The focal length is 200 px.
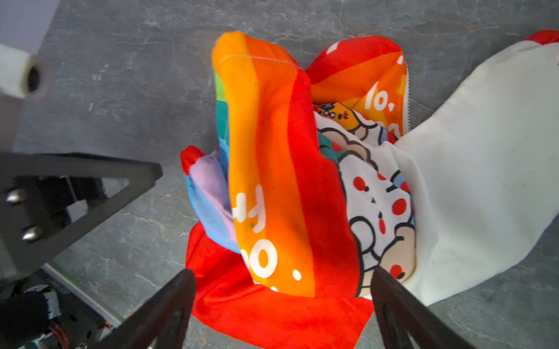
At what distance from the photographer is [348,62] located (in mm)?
216

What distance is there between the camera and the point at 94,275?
28.9 cm

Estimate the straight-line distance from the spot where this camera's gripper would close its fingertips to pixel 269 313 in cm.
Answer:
15.3

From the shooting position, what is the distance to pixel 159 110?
11.60 inches

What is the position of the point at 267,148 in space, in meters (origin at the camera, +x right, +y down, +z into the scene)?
(-0.011, -0.013, 0.141)

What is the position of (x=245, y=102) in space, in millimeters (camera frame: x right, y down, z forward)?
(-24, -41, 130)

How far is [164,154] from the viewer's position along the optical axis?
286mm

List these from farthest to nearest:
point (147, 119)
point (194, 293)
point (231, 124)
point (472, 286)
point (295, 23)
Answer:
point (147, 119) → point (295, 23) → point (472, 286) → point (231, 124) → point (194, 293)

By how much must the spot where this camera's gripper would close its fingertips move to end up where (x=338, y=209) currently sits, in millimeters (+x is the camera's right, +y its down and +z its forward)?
(40, -23, 42)

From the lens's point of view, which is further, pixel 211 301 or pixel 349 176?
pixel 211 301

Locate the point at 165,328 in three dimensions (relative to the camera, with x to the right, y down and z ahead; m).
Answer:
(-0.047, 0.060, 0.078)

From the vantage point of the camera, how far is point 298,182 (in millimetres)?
140

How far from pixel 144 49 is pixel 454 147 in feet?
1.463

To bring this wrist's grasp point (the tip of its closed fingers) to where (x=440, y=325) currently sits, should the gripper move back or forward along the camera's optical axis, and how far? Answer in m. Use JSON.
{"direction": "back", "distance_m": 0.033}

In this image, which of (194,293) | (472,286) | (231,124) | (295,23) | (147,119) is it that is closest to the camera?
(194,293)

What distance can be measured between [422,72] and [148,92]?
0.378m

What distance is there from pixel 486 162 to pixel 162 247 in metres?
0.407

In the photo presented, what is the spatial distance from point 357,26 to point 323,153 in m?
0.195

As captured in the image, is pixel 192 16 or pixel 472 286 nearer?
pixel 472 286

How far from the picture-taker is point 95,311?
0.932 feet

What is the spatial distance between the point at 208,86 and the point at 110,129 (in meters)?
0.177

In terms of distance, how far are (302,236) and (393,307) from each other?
0.065 metres

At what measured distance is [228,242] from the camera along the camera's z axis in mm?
173

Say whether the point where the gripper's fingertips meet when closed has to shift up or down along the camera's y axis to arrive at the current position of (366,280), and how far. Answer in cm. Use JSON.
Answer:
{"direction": "down", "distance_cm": 2.3}

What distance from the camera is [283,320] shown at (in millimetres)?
214

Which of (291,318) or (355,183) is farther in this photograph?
(291,318)

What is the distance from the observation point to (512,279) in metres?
0.197
